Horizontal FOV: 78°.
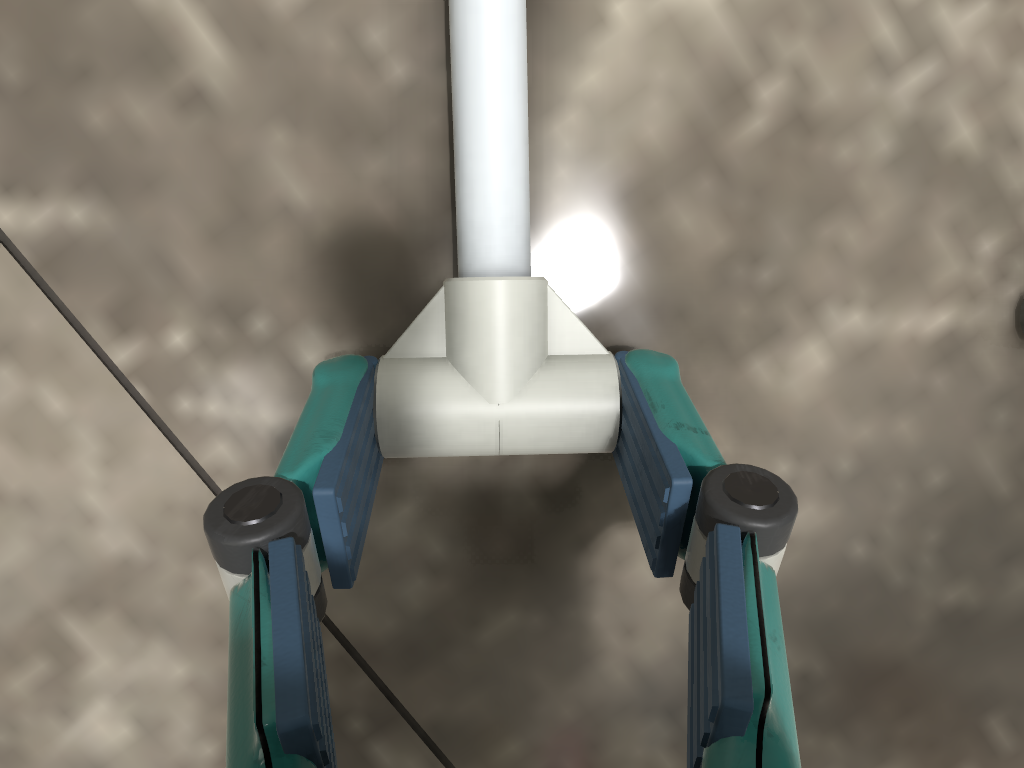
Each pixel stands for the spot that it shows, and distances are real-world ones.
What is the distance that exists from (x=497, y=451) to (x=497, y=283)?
36 millimetres

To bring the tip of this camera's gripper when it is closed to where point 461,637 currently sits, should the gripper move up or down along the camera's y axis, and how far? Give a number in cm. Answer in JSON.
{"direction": "down", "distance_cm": 5.6}

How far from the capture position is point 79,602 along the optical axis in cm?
16.0

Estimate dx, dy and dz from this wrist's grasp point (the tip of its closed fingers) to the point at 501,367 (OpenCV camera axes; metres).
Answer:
(0.001, -0.013, -0.005)

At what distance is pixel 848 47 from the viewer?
147 millimetres

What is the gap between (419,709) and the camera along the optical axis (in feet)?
0.551

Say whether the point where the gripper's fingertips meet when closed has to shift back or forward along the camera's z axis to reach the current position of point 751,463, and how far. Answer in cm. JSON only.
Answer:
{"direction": "forward", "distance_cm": 2.5}

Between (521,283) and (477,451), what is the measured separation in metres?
0.037

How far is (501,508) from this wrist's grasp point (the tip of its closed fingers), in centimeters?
3.2

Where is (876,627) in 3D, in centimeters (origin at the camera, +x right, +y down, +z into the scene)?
(9.7, 6.5, 17.0)

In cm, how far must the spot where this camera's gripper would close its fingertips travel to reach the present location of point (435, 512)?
3.6

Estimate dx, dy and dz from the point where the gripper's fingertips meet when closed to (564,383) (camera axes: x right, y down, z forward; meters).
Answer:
(0.014, -0.010, -0.002)

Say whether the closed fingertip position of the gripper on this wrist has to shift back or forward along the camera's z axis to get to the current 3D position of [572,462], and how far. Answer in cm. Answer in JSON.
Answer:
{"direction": "forward", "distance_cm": 2.3}

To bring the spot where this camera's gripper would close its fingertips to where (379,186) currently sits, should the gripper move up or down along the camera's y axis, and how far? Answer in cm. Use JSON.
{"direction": "up", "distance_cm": 5.6}

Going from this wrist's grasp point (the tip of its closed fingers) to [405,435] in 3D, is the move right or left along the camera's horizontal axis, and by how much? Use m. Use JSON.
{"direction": "left", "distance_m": 0.020}

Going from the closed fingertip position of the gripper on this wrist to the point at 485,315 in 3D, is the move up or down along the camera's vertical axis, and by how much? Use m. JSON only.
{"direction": "up", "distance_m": 0.024}

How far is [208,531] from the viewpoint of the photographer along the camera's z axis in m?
0.094

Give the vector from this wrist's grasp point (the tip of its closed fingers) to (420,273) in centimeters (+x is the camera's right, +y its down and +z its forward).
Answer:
(-1.9, -3.6, 1.5)

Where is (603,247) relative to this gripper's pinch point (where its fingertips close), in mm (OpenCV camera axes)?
(24, -42, 15)

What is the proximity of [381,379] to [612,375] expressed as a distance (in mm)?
49
